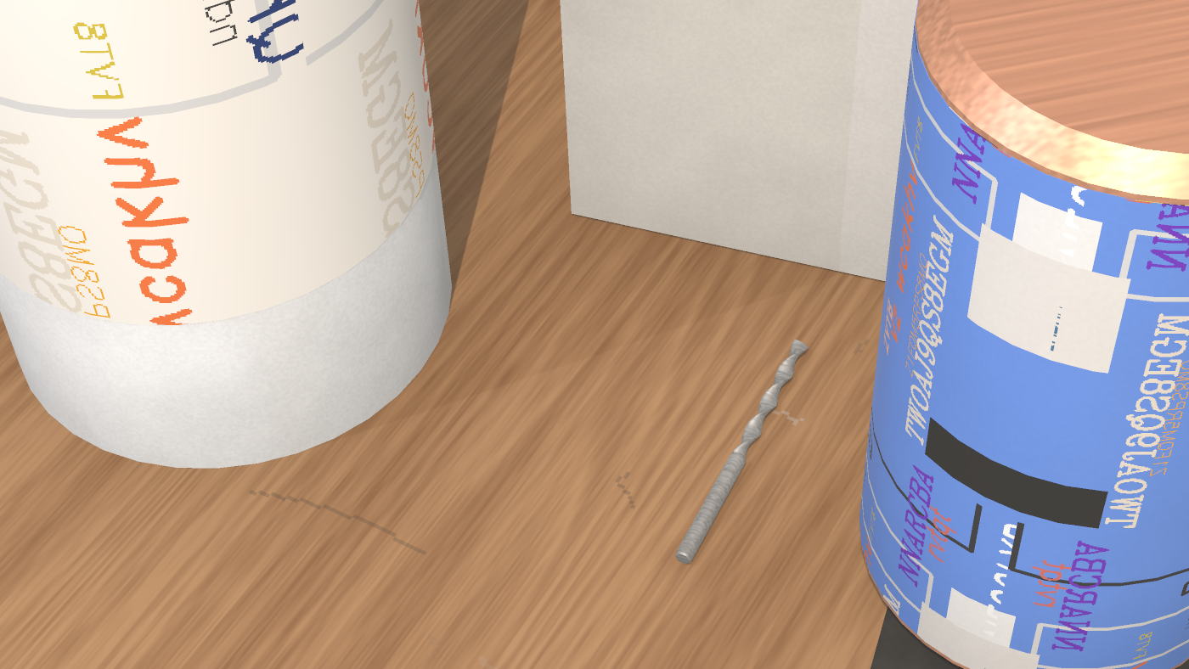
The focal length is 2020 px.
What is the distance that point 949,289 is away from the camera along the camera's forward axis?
0.931ft

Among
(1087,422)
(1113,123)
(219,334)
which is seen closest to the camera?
(1113,123)

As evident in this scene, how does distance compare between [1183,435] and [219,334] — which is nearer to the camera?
[1183,435]

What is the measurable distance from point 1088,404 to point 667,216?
145mm

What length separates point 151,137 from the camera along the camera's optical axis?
0.32m

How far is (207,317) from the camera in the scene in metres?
0.35

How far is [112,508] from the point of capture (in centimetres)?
37.3

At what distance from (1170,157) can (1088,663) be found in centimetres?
10.8

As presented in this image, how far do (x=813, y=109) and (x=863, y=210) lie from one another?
0.03m

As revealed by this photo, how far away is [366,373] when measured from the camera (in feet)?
1.24

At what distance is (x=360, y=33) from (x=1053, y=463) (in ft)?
0.42

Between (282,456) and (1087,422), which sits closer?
(1087,422)

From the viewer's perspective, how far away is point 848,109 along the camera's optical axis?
37.5 cm

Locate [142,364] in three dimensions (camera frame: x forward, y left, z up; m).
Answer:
(0.357, 0.080, -0.005)

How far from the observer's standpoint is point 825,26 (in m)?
0.36

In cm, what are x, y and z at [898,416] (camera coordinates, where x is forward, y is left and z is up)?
(31.5, -4.8, -1.3)

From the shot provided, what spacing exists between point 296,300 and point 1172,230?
0.16 metres

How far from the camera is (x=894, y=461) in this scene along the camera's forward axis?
12.71 inches

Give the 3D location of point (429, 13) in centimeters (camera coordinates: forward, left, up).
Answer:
(46.8, 3.8, 7.5)

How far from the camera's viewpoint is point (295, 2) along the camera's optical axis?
311mm

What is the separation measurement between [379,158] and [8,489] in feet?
0.32

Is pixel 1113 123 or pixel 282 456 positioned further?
pixel 282 456

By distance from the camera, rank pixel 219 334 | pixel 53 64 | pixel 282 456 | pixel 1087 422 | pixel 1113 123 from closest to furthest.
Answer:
1. pixel 1113 123
2. pixel 1087 422
3. pixel 53 64
4. pixel 219 334
5. pixel 282 456
